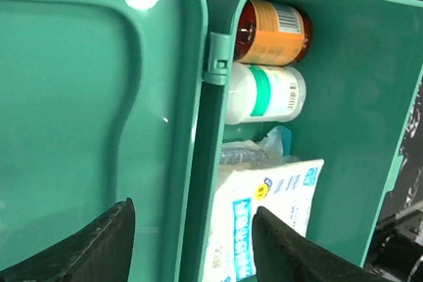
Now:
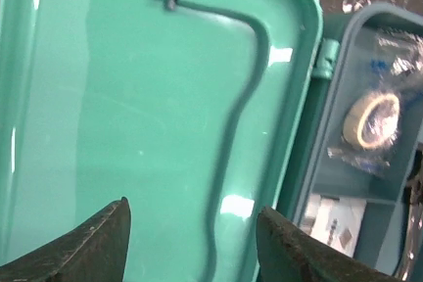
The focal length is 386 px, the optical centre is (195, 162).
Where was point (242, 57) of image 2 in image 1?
[107, 60]
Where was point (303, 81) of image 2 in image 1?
[193, 90]
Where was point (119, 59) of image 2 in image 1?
out of view
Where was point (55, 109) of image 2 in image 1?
out of view
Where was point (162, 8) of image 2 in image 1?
out of view
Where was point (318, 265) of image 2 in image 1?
on the gripper
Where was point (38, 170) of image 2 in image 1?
out of view
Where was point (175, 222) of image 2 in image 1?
hidden
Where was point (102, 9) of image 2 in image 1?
out of view
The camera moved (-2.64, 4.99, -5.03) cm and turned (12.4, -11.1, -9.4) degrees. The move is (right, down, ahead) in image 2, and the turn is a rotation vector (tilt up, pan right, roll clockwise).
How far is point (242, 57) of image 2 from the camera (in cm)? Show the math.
Same point in image 1: (107, 60)
Lens distortion: small
With the camera's turn undone = (107, 60) rotated by (-12.4, 11.1, 9.4) degrees = (195, 141)
Disparity in y = 141 − 57 = 84 px
Pixels from centre = 141 − 162 = -21 px
Depth = (focal length × move down − pixels from centre × move ahead) / disparity = (386 × 4.99 − (-21) × (-5.03)) / 84 = (1926.14 − 105.63) / 84 = 1820.51 / 84 = 21.7 cm
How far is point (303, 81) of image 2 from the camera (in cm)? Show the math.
Same point in image 1: (193, 90)
Lens distortion: small
With the camera's turn undone = (193, 90) rotated by (-12.4, 11.1, 9.4) degrees = (273, 180)
Disparity in y = 180 − 81 = 99 px
Pixels from centre = 180 − 162 = 18 px
Depth = (focal length × move down − pixels from centre × move ahead) / disparity = (386 × 4.99 − 18 × (-5.03)) / 99 = (1926.14 − (-90.54)) / 99 = 2016.68 / 99 = 20.4 cm
